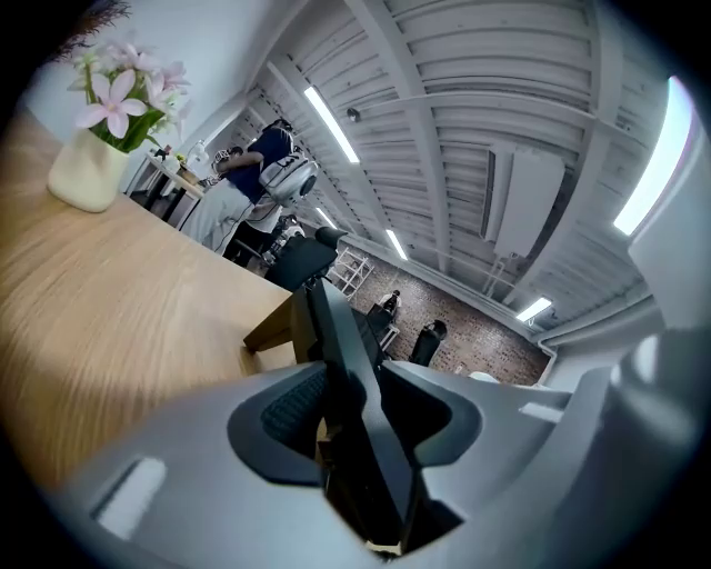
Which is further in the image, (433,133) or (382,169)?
(382,169)

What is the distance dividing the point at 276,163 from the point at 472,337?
4817 millimetres

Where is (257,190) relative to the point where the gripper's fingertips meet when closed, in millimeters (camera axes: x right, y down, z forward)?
(-714, -723, 921)

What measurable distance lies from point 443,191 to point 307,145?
3441 millimetres

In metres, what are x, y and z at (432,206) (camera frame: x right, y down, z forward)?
(1.279, -1.249, 2.455)

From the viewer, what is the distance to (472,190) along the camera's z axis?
197.2 cm

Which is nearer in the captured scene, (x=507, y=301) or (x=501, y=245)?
(x=501, y=245)

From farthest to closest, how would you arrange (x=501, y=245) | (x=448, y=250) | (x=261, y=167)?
(x=448, y=250)
(x=501, y=245)
(x=261, y=167)

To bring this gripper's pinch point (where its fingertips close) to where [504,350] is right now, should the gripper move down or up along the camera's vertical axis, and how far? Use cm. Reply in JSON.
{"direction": "down", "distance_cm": 157.8}

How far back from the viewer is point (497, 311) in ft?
10.990

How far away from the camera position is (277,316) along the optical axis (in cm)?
14.4

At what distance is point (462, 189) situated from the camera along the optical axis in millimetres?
2088

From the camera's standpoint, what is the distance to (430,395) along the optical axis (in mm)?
57

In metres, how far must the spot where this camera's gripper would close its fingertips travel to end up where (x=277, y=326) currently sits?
0.089

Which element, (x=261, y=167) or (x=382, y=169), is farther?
(x=382, y=169)

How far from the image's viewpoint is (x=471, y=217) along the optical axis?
241.1 cm

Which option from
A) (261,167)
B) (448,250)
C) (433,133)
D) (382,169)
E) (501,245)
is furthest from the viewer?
(448,250)

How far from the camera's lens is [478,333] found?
3.488 m

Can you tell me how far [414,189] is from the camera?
2767 mm

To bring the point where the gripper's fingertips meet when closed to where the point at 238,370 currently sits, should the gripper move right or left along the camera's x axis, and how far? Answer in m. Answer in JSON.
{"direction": "left", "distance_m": 0.117}

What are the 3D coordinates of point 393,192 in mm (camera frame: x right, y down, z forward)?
(834, -1900, 3250)

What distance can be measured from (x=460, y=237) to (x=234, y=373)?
3.825 m

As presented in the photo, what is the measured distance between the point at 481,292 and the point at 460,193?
2657mm

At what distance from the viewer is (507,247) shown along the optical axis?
1903 mm

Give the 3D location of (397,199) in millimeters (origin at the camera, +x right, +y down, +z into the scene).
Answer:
(934, -1816, 3383)

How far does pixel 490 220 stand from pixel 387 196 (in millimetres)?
2316

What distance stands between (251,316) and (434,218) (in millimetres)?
3141
